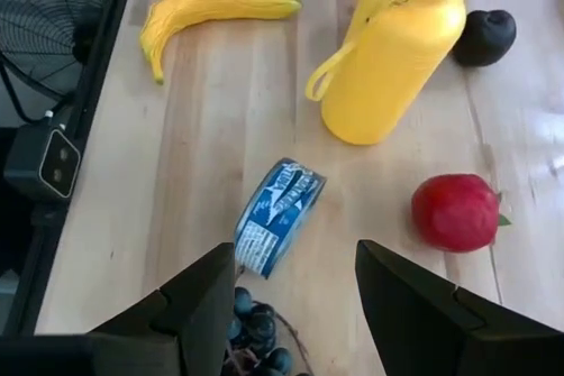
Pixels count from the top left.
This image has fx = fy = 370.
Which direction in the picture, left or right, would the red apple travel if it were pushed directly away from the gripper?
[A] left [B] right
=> B
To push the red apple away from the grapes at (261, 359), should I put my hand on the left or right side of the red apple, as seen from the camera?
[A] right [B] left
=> B
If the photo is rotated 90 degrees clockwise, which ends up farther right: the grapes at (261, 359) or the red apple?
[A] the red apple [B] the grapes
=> A
